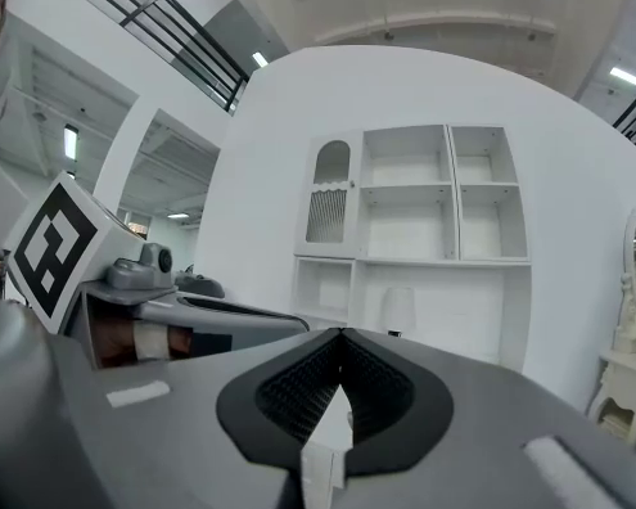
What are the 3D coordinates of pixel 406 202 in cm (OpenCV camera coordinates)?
(44.2, -25.9, 88.4)

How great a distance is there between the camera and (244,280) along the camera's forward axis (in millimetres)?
1370

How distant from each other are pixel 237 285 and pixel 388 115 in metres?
1.58

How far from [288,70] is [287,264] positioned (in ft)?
6.93

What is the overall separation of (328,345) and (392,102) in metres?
1.49

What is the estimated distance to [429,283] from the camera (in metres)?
0.84

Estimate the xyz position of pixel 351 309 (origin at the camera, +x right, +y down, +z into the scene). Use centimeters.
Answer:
(13.0, 22.0, 75.8)

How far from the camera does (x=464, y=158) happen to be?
79.5 centimetres

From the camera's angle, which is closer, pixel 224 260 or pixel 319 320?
pixel 319 320

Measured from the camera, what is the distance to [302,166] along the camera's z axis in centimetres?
126.5

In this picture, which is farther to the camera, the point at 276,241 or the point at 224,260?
the point at 224,260

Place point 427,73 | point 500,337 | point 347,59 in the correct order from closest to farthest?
point 500,337 → point 427,73 → point 347,59

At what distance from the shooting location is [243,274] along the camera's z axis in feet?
4.54

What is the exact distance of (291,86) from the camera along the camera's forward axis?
4.959 feet

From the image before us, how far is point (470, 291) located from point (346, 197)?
74.1cm

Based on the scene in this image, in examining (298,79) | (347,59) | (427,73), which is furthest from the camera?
(298,79)

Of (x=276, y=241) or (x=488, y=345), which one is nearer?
(x=488, y=345)

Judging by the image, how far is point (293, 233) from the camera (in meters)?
1.22

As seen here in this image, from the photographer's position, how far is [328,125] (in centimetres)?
122.0

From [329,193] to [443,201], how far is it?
551 millimetres

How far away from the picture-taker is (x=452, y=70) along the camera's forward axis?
2.718 feet

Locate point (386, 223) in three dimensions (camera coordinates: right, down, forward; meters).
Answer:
(0.357, -0.164, 0.968)

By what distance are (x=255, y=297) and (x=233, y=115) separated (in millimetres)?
2113
